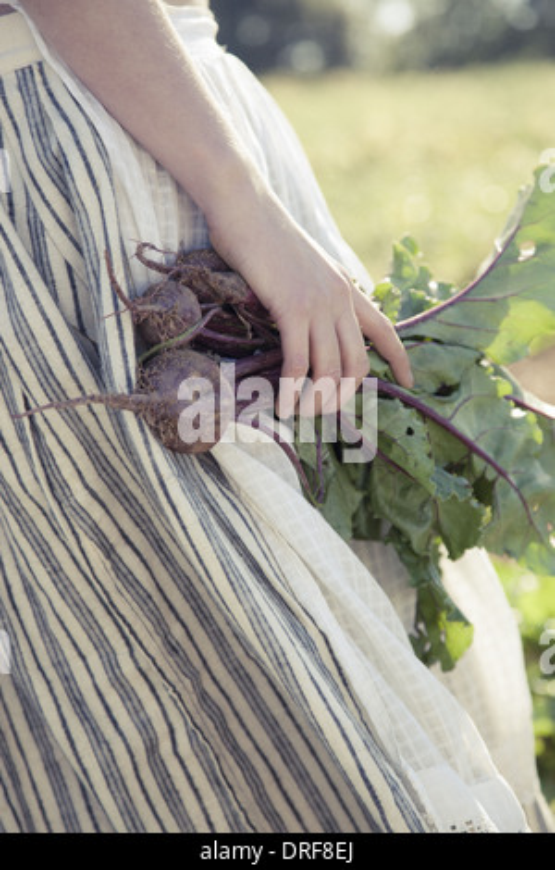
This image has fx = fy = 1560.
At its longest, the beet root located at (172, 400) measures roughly 0.16 metres.
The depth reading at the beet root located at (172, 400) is 1.12 metres.
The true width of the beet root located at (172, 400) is 0.07 metres.
